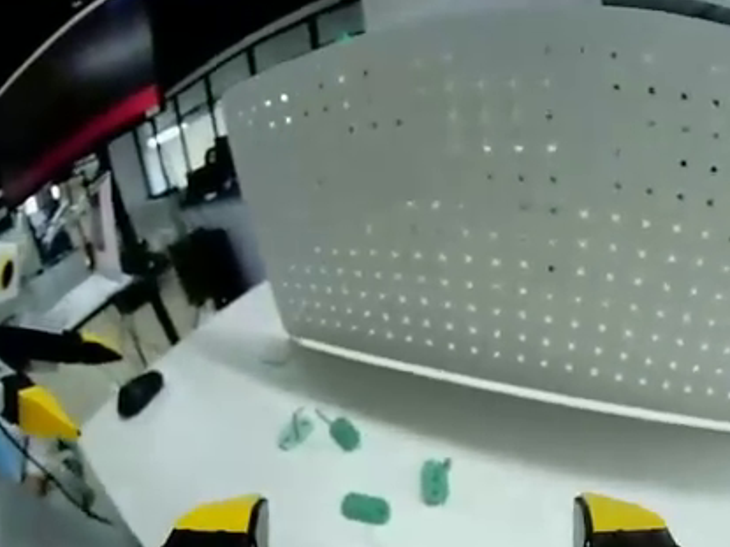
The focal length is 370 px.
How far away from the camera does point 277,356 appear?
1.733ft

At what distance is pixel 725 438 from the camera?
0.696ft

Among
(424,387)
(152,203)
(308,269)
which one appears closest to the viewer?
(424,387)

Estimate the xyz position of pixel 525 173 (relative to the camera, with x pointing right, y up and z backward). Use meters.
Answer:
(0.122, 0.082, -0.267)

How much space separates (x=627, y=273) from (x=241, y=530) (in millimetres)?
306

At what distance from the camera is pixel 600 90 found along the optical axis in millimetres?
205

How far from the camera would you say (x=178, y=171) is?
5133mm

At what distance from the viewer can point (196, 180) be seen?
2741 mm

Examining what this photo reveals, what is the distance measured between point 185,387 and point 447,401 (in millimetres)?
389

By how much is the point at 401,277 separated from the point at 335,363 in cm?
17.3

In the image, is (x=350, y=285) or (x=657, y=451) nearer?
(x=657, y=451)

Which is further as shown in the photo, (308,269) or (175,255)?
(175,255)

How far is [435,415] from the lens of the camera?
0.364m

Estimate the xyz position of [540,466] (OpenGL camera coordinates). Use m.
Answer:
(0.155, -0.171, -0.273)

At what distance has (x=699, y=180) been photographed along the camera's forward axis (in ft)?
0.602

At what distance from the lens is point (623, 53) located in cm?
18.2

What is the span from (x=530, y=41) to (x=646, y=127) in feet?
0.343

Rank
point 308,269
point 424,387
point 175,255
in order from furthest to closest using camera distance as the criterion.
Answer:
1. point 175,255
2. point 308,269
3. point 424,387

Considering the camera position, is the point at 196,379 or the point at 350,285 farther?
the point at 196,379

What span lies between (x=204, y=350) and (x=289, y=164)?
366 millimetres

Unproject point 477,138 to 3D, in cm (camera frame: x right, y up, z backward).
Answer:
(8.6, 11.1, -27.7)

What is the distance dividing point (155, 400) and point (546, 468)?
53.9cm

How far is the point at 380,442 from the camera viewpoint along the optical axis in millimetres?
347
